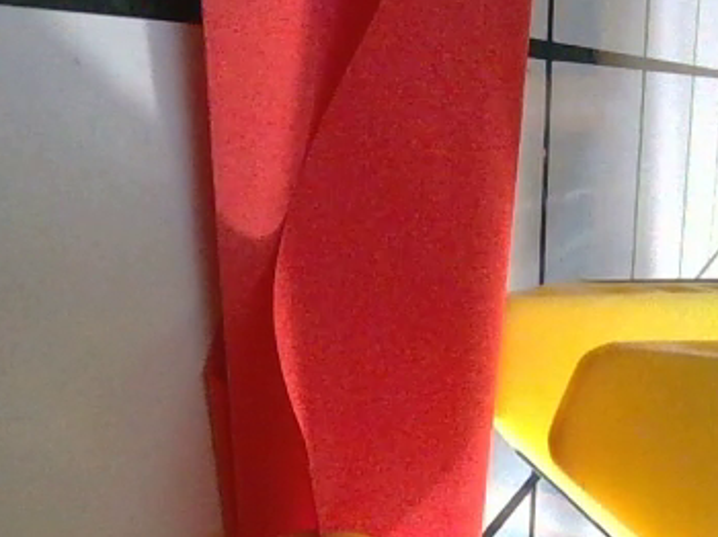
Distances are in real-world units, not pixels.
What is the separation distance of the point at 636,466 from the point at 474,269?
0.104 ft

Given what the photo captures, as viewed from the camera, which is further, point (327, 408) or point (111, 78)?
point (327, 408)

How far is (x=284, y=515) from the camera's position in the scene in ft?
0.31

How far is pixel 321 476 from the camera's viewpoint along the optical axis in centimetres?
9.5

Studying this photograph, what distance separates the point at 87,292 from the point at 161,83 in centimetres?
2.1

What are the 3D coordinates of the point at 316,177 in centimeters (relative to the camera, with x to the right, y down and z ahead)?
(-0.5, -1.0, 9.2)

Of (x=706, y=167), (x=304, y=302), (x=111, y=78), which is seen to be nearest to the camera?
(x=111, y=78)

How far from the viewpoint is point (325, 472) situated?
0.10 m

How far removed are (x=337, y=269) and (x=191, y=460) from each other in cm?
2.7

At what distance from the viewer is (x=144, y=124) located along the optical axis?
7.6 cm

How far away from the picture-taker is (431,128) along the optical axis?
10.0cm

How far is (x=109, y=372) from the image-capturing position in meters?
0.07

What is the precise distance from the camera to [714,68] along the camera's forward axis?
40.0 cm

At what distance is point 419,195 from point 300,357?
0.03 meters

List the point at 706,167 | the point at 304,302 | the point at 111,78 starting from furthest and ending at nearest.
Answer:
the point at 706,167
the point at 304,302
the point at 111,78

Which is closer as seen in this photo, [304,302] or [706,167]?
[304,302]

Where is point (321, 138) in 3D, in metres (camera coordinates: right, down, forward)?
(-0.004, -0.015, 0.092)

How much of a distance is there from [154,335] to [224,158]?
19mm

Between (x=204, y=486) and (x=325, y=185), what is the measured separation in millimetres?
36

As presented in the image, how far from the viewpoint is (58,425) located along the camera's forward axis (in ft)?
0.23

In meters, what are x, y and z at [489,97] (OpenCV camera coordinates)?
(0.017, -0.022, 0.106)

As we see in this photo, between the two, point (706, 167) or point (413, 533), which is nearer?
point (413, 533)

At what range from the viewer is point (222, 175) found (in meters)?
0.08
